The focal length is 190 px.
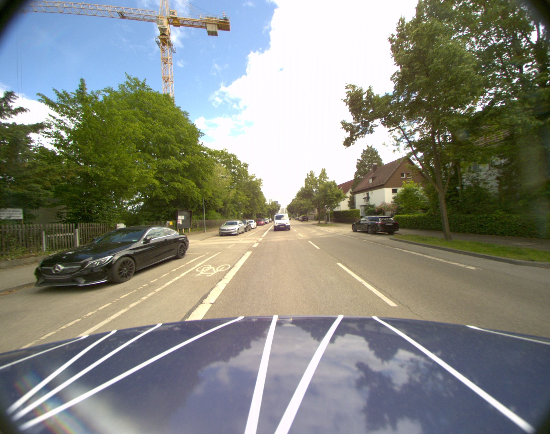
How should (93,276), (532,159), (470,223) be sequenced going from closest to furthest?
(93,276) → (532,159) → (470,223)

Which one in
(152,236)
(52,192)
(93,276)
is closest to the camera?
(93,276)

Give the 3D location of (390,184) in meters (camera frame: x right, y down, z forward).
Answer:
(18.76, -5.62, 31.78)

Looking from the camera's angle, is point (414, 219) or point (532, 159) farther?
point (414, 219)

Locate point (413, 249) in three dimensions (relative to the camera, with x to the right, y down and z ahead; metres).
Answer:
(6.24, 1.36, 8.77)

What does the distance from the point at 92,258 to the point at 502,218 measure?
17034 millimetres

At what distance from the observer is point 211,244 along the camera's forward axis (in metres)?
13.2

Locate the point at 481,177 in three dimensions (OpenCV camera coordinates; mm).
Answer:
(14243, -2908, 13364)

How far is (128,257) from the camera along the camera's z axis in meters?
5.18

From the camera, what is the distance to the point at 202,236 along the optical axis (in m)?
18.1

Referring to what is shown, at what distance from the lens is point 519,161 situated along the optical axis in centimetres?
962

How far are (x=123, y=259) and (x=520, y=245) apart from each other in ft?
48.2

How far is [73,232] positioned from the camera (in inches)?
336

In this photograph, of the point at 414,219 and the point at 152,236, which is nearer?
the point at 152,236

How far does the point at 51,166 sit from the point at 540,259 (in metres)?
18.0

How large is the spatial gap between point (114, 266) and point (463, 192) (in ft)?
59.6

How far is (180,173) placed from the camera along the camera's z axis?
18.3 meters

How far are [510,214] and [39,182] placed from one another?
20.7 metres

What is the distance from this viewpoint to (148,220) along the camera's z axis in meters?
15.8

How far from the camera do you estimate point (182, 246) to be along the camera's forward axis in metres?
8.04

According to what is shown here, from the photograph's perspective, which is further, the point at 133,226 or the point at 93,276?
the point at 133,226

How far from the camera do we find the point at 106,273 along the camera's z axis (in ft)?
14.8

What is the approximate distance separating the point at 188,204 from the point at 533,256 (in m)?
20.9
